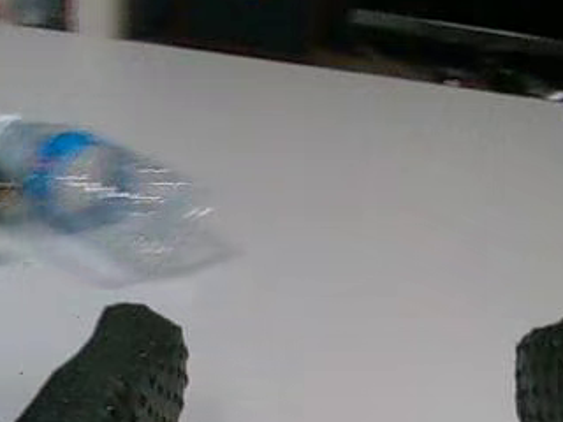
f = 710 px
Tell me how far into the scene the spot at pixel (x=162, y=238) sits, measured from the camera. roughly 13.5 inches
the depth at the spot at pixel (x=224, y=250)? roughly 15.2 inches
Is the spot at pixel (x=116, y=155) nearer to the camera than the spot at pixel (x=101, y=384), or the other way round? the spot at pixel (x=101, y=384)
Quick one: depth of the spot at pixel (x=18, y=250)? roughly 14.2 inches
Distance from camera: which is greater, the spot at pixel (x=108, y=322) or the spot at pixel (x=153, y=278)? the spot at pixel (x=153, y=278)
